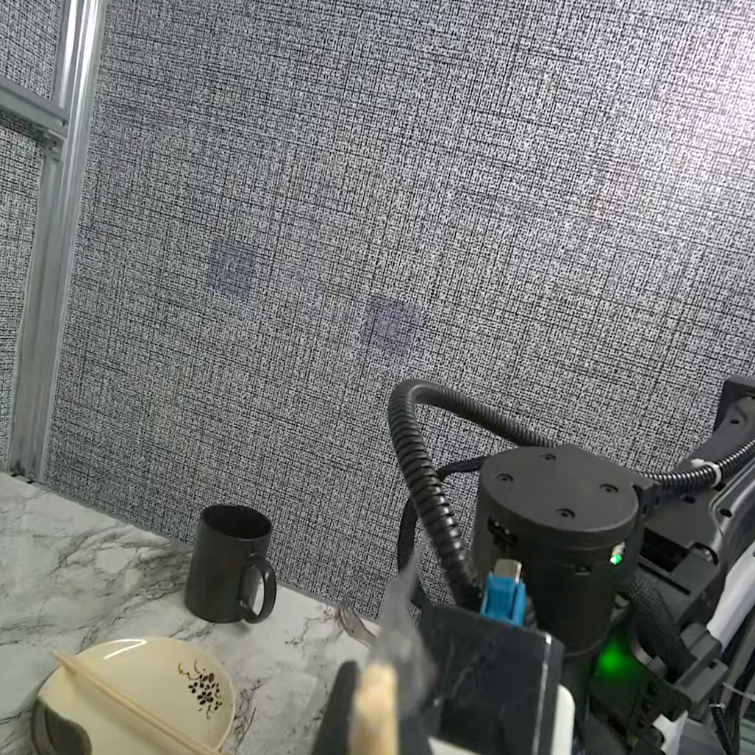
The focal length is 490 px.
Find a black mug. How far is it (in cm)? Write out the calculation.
Pixel: (228, 570)
Opposite edges: (191, 559), (273, 569)
Size in the image = √((273 - 191)² + (569 - 559)²) = 83 px
Real size ≈ 8.5 cm
Distance from the camera = focal length × real size / size in the image = 490 × 8.5 / 83 = 50.2 cm
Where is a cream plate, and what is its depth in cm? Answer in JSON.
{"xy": [106, 754], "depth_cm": 34.1}
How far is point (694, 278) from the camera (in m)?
0.560
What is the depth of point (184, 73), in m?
0.647
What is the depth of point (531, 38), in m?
0.558
